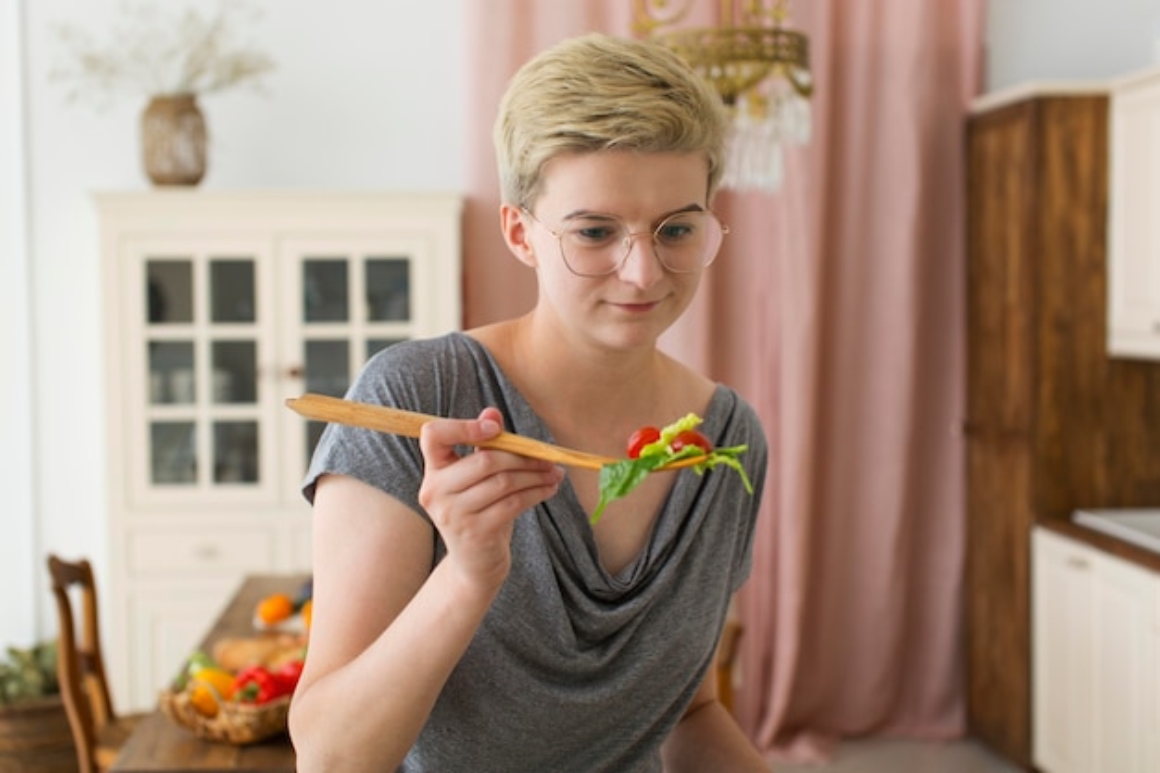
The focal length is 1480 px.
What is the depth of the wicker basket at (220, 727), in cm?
226.8
